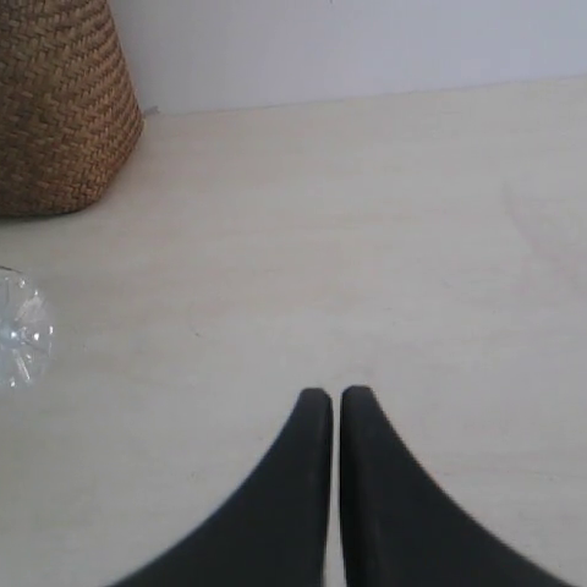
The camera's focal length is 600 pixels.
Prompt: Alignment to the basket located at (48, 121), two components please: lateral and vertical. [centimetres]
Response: left 20.7; up 1.8

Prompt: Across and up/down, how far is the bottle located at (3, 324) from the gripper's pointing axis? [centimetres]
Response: left 21.3; down 9.7

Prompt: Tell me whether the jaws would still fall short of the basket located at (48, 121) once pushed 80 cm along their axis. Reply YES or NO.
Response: NO.

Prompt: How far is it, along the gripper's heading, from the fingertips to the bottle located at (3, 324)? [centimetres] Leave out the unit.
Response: 25.2

